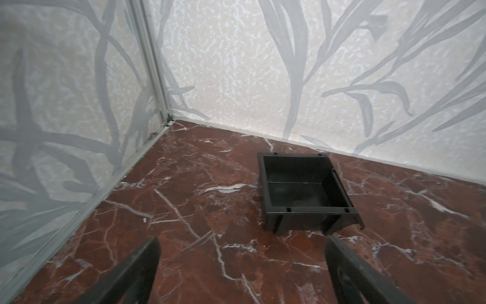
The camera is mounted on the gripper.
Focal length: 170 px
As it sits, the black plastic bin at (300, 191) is 7.9 cm tall.
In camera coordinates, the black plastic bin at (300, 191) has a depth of 36.6 cm.
